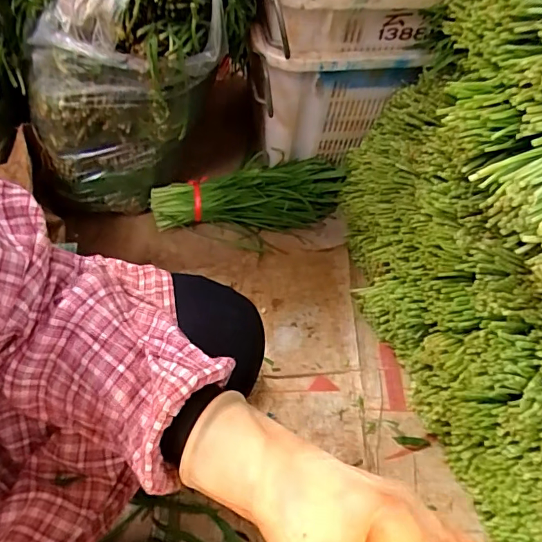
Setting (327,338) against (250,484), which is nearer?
(250,484)

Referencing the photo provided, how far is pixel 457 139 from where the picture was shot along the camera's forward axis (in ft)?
1.94

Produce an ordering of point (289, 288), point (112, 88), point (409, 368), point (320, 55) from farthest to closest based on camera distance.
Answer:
point (289, 288) > point (409, 368) > point (320, 55) > point (112, 88)

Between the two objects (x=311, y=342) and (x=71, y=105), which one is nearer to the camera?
(x=71, y=105)

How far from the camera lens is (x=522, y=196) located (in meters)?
0.50

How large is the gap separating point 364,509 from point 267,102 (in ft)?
2.31

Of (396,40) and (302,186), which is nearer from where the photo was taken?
(396,40)

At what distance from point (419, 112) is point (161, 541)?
2.628 ft

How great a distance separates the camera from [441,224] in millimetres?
733

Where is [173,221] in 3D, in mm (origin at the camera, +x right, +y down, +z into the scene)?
(-202, -103, 924)

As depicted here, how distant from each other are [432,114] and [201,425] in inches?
25.52

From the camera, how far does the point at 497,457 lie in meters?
0.68

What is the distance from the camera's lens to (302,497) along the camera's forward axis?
0.844ft

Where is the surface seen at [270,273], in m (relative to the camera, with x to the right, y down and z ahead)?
(-0.001, 0.004, 0.927)

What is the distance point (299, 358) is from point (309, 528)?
0.60 meters

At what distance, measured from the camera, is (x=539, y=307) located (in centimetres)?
63.4

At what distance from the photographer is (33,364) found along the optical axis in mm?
300

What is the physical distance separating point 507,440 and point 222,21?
73.9cm

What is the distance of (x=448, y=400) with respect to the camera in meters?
0.72

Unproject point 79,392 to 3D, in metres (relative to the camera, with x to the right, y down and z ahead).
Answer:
(-0.130, 0.082, 0.306)

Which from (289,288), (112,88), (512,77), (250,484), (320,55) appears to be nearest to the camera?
(250,484)

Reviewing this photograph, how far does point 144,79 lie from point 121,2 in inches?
4.62

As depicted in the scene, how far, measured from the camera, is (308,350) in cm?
85.3
